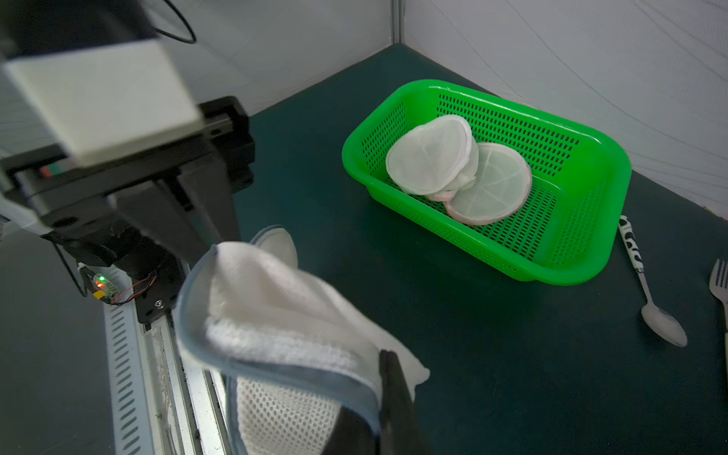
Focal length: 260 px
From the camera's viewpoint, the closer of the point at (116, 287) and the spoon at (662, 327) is the spoon at (662, 327).
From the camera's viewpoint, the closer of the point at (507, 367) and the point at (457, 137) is the point at (507, 367).
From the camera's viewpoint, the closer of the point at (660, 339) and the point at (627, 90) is the point at (660, 339).
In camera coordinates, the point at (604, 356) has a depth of 32.3 cm.
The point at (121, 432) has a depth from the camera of 31.8 cm.
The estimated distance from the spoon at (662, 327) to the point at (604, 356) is 8.4 cm.
